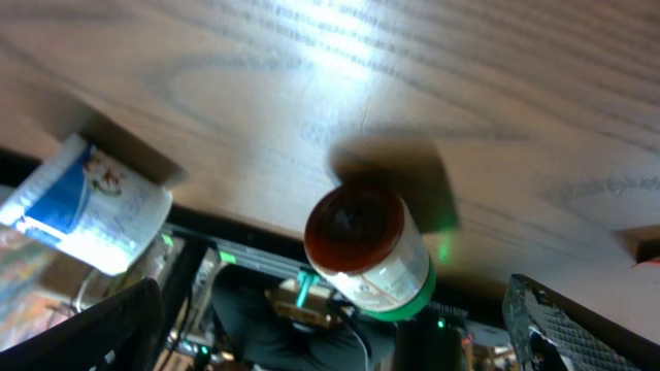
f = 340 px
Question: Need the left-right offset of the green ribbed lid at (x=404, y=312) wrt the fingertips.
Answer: 1.9 in right

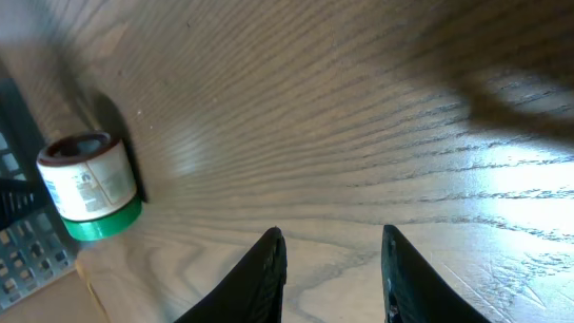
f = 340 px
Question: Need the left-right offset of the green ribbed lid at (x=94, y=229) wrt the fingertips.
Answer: 8.8 in left

